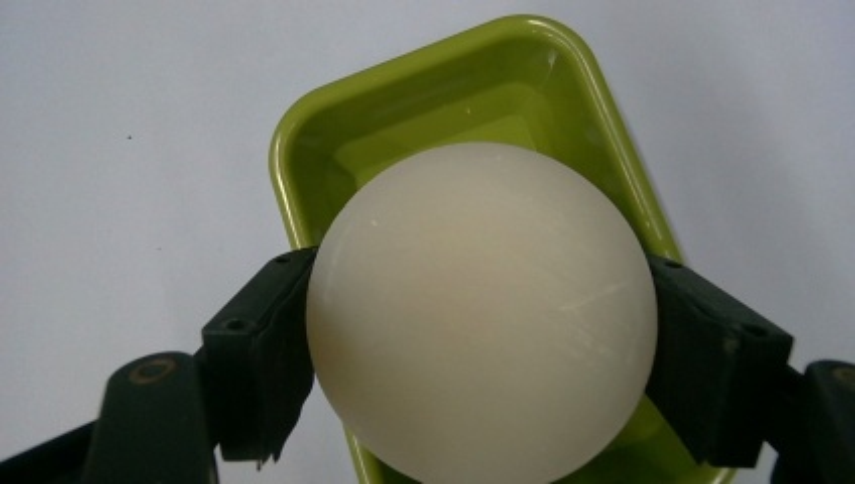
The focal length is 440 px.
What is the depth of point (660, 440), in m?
0.109
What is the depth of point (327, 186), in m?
0.132
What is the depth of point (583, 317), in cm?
7.0
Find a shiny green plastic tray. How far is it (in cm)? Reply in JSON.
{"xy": [503, 85], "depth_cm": 13.1}
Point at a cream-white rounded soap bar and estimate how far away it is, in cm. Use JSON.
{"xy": [482, 313], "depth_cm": 7.0}
